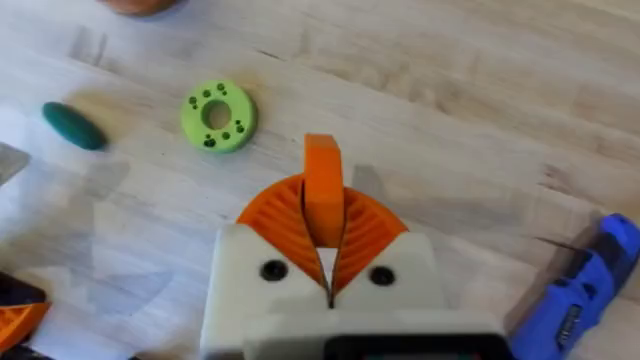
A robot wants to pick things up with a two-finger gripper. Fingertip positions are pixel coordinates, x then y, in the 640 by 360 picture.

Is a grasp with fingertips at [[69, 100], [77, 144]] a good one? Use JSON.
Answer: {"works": false, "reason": "finger_hits_object"}

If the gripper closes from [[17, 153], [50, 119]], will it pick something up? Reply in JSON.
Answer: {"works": false, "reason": "finger_hits_object"}

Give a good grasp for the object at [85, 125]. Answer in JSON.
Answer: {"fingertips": [[65, 144], [91, 111]]}

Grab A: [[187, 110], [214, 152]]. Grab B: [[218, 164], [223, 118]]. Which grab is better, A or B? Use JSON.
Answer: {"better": "B", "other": "too_narrow"}

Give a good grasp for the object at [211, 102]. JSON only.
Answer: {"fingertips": [[219, 163], [224, 116]]}

